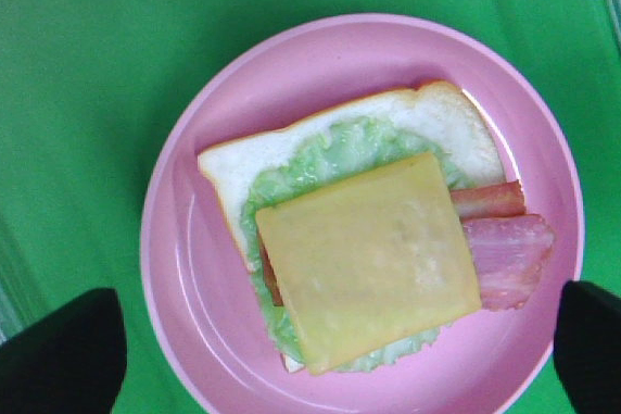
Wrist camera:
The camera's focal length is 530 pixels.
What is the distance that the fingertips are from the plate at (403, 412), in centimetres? 18.0
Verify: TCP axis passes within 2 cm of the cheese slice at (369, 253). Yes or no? No
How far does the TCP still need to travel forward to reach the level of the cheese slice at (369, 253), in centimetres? 11.6
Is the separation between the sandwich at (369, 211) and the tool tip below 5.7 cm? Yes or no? No
